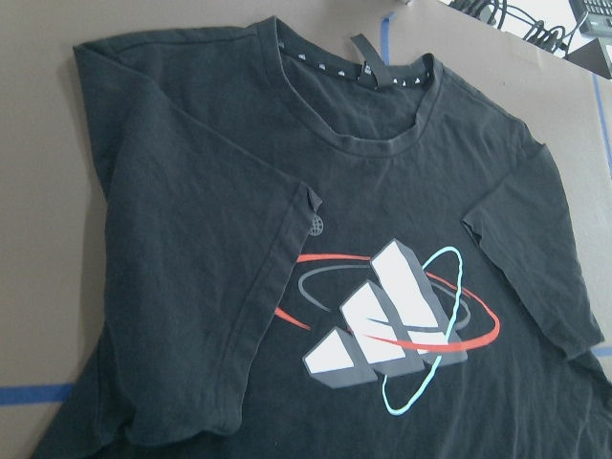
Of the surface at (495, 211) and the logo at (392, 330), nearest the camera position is the logo at (392, 330).
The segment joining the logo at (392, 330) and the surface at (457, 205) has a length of 15.5 cm.
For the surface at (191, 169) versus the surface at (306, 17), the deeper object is the surface at (306, 17).
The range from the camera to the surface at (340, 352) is 34.5 cm.
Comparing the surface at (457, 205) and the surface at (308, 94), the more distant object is the surface at (457, 205).
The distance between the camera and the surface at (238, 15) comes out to 37.5 cm.
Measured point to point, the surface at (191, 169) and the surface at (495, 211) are 32.2 cm apart.
